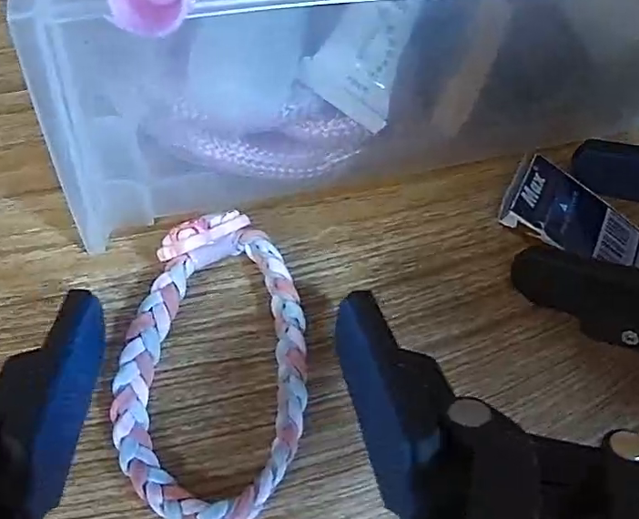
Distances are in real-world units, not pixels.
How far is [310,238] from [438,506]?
0.277 ft

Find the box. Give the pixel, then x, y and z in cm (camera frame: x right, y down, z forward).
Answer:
(570,218), at (7.5, -1.0, 15.6)

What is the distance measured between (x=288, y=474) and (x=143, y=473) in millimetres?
31

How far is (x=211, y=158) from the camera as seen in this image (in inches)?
4.53

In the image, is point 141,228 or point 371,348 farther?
point 141,228

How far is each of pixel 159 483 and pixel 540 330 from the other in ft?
0.341

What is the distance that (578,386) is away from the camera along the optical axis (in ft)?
0.464

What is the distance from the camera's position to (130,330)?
121 millimetres

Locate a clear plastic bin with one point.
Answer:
(405,3)

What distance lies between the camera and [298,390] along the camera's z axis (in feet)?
0.399

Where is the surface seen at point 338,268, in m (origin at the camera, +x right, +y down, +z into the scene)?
(0.005, 0.002, 0.142)

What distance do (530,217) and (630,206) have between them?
0.171 ft

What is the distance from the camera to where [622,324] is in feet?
0.393

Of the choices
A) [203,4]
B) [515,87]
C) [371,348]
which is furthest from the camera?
[515,87]

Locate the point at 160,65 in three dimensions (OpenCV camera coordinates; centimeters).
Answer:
(-2.4, -3.0, 8.0)

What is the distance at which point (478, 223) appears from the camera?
15.7cm

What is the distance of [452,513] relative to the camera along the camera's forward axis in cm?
7.3

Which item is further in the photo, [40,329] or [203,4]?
[40,329]

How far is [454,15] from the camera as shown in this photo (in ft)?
0.300
